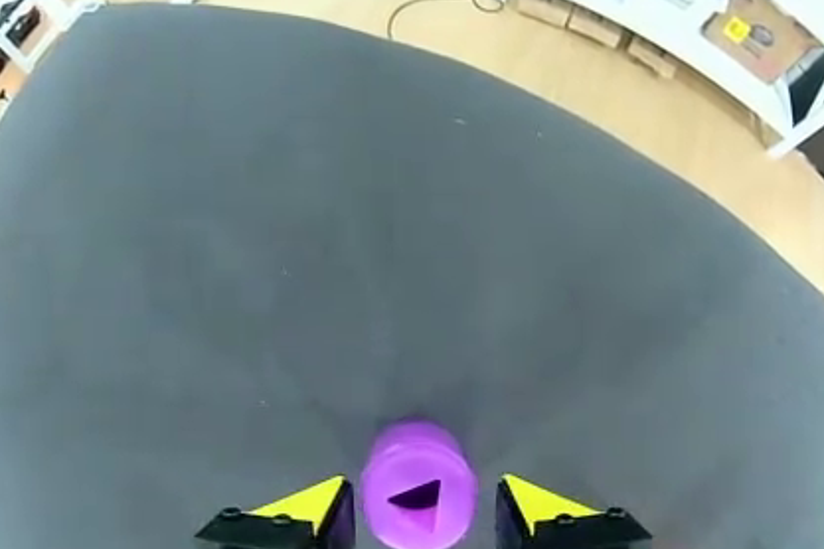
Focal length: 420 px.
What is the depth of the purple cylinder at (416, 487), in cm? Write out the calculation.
Actual size ≈ 3.0 cm
Edge pixels: (360, 487), (477, 487)
Apparent size = 477 − 360 = 117 px
Depth = focal length × actual size ÷ apparent size = 420 × 3.0 ÷ 117 = 10.8 cm
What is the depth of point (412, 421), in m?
0.153
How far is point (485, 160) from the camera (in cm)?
17.0
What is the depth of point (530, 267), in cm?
16.4
